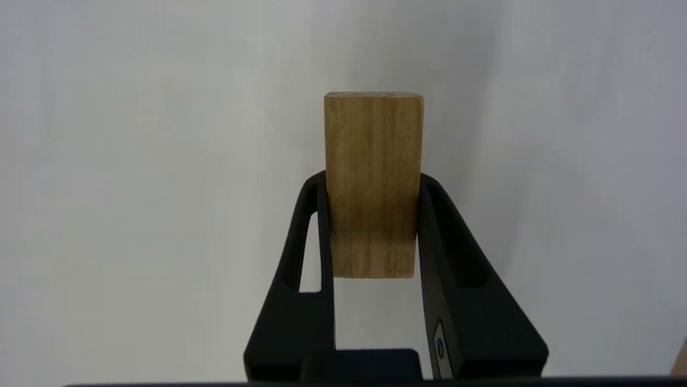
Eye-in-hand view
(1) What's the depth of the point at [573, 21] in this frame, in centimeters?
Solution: 14.4 centimeters.
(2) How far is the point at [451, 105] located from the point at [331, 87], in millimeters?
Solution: 54 millimeters.
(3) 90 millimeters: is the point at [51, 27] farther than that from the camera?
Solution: Yep.
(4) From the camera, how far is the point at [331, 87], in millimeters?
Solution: 154 millimeters.
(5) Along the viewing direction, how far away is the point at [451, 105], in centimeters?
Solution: 15.6 centimeters.
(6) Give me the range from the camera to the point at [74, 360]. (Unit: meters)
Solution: 0.206 meters.
